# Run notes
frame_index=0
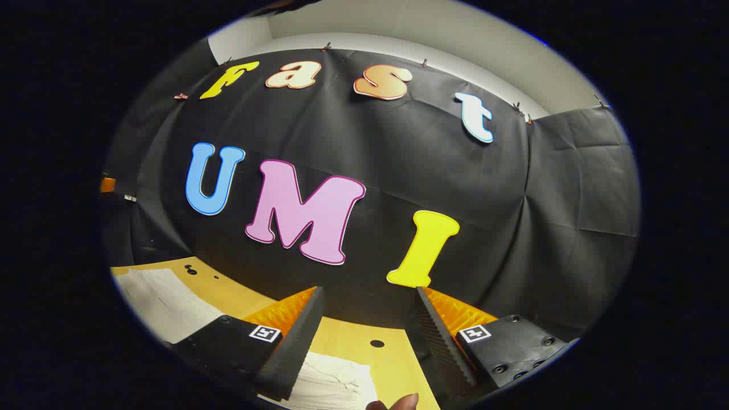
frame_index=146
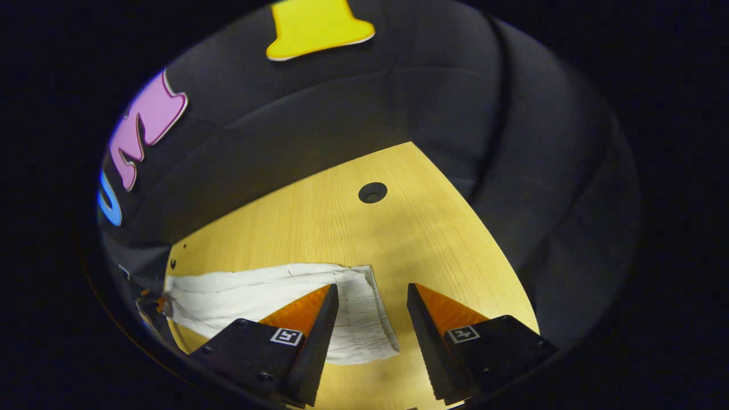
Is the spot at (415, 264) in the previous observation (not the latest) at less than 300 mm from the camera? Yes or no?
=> No
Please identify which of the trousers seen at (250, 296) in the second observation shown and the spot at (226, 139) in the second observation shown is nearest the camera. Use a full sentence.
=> Looking at the trousers seen at (250, 296) in the second observation shown and the spot at (226, 139) in the second observation shown, the camera sits closer to the trousers seen at (250, 296) in the second observation shown.
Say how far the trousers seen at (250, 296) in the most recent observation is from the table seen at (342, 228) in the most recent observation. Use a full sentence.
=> The actual distance between the trousers seen at (250, 296) in the most recent observation and the table seen at (342, 228) in the most recent observation is close to 215 mm.
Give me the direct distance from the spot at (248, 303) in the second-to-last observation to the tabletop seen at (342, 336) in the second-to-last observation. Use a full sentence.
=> Between the spot at (248, 303) in the second-to-last observation and the tabletop seen at (342, 336) in the second-to-last observation, the distance is 383 mm.
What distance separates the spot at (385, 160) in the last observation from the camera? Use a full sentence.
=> The depth at the spot at (385, 160) in the last observation is 406 mm.
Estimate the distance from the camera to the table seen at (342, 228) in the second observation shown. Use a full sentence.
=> The table seen at (342, 228) in the second observation shown lies at roughly 298 mm from the camera.
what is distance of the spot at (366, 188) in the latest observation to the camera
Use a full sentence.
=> The range from the camera to the spot at (366, 188) in the latest observation is 352 mm.
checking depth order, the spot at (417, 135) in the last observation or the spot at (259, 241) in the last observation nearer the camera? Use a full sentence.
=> Checking the spot at (417, 135) in the last observation against the spot at (259, 241) in the last observation, the one with less depth is the spot at (259, 241) in the last observation.
